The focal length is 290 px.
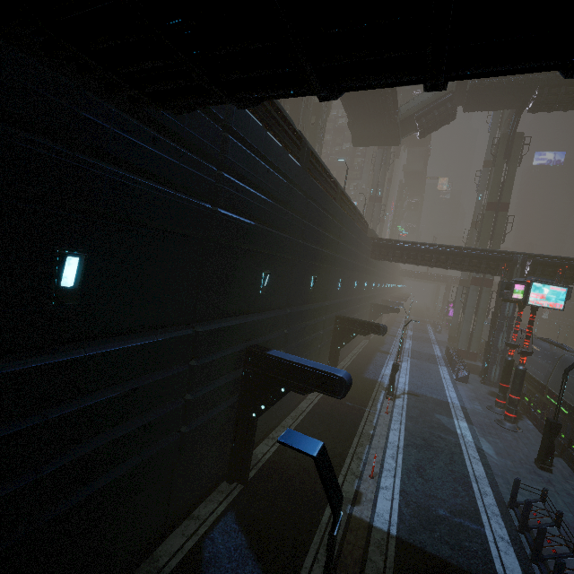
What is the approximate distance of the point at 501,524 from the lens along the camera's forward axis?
33.7 feet

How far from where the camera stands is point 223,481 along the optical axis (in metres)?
10.2

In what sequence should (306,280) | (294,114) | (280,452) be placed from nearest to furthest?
(280,452) → (306,280) → (294,114)

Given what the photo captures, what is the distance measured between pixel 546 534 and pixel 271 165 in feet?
49.8

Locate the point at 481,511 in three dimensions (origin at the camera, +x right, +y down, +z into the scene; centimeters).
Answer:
(726, 840, 1073)

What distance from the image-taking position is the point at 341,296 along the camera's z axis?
73.6 feet

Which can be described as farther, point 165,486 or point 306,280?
point 306,280

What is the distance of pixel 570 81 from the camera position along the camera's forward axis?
27.0 meters

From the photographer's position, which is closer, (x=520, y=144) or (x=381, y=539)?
(x=381, y=539)

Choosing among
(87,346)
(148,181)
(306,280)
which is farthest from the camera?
(306,280)

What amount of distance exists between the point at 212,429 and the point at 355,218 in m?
19.1

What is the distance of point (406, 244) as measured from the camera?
2834 cm

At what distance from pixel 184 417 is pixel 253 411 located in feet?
9.31

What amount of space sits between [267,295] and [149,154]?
6687 mm

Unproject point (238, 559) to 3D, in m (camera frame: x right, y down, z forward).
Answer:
(-1.30, 7.26, 7.66)

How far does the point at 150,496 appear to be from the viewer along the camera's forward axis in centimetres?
725

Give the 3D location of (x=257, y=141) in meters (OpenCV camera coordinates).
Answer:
(-0.86, -4.28, 8.42)

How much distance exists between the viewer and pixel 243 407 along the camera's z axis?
989cm

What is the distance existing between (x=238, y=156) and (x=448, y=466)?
615 inches

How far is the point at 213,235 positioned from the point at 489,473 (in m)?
16.0

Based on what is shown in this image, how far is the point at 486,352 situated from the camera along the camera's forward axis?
2825 cm

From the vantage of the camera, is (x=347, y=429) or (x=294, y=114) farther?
(x=294, y=114)

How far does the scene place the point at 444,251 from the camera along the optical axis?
27.0m
